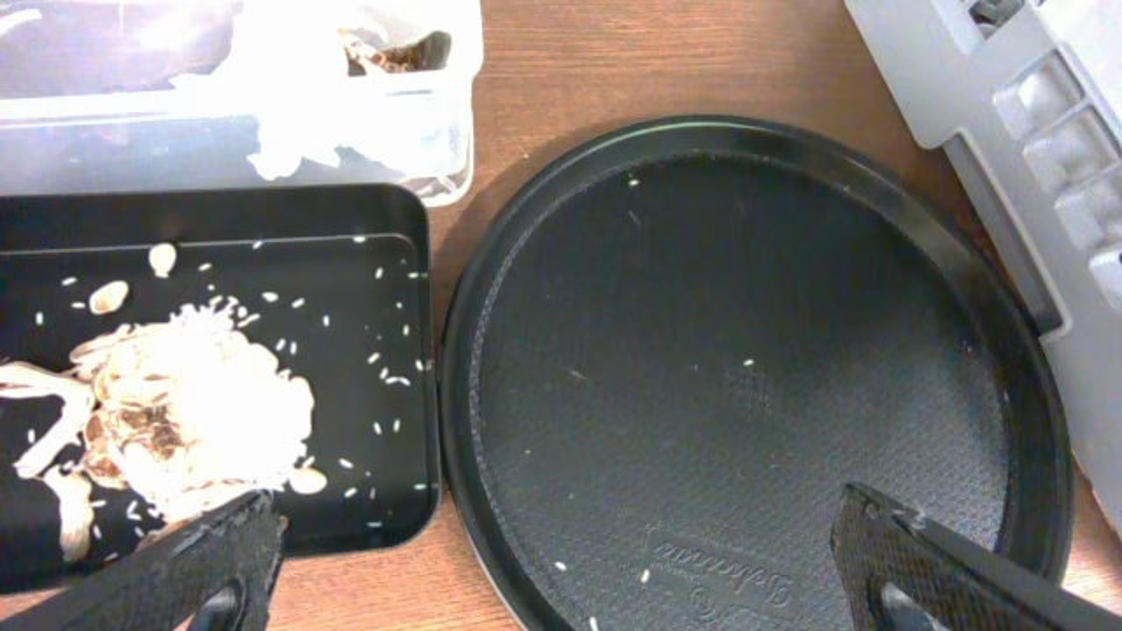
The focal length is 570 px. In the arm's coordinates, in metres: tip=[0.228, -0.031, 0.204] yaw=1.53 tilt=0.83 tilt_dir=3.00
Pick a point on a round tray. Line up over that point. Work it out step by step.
Round tray: at (754, 263)
Going straight down, the gripper lands at: (512, 531)
Error right in the image ≈ 0.150 m
Error up in the image ≈ 0.162 m
Image right, in the arm's axes = (cos(yaw), sin(yaw)) = (cos(1.53), sin(1.53)) = (0.041, 0.999)
Image up, in the arm's axes = (-sin(yaw), cos(yaw)) = (-0.999, 0.041)
Move = error right × image right + error up × image up = 0.150 × (0.041, 0.999) + 0.162 × (-0.999, 0.041) = (-0.156, 0.156) m
Target = tip + move = (0.228, -0.031) + (-0.156, 0.156) = (0.072, 0.125) m
Length of the move = √((-0.156)² + 0.156²) = 0.221 m
Lined up before moving (within 0.02 m)? 0.221 ≥ 0.02, so no
